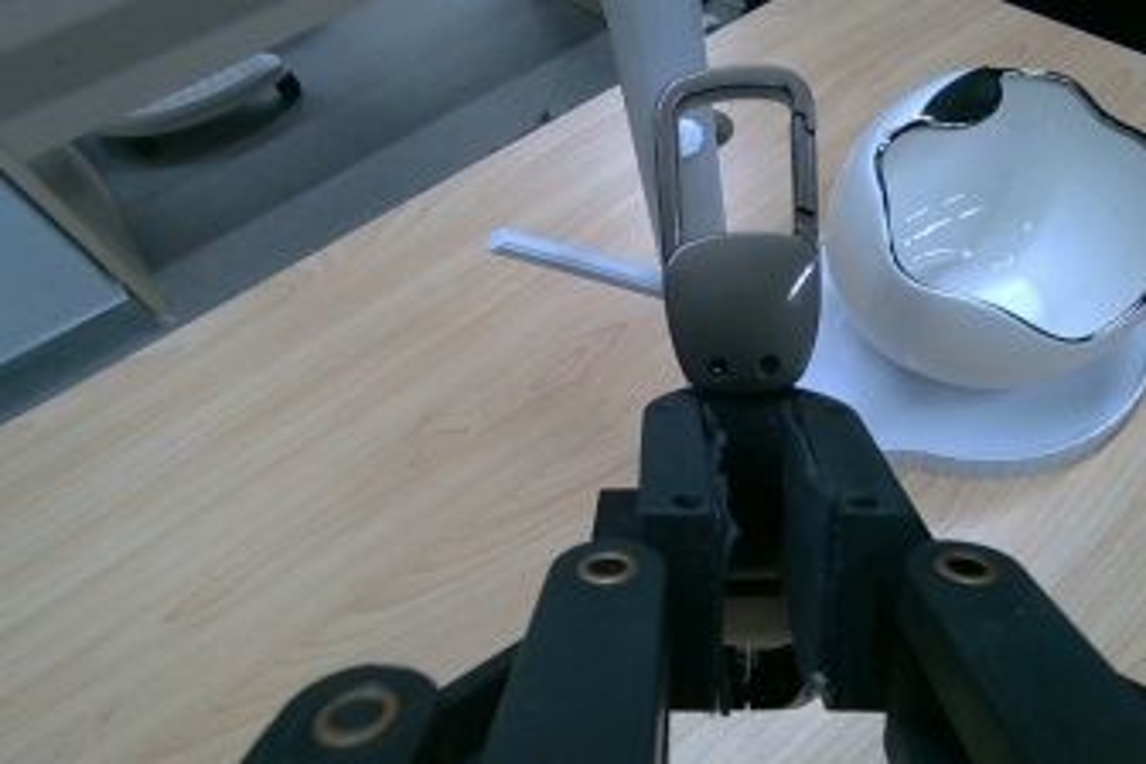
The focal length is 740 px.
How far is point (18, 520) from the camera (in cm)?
37.1
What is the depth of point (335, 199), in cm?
148.8
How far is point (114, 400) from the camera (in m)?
0.410
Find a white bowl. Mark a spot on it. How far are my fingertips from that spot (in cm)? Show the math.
Where the fingertips would meet: at (731, 458), depth ≈ 11.4 cm
White bowl: at (997, 240), depth ≈ 35.0 cm
Forward = object depth - fingertip depth = 35.0 - 11.4 = 23.6 cm
Right of the fingertips ≈ 14.6 cm
Down from the fingertips ≈ -8.8 cm
Straight-line distance = √(forward² + right² + down²) = √(23.6² + 14.6² + (-8.8)²) = 29.1 cm
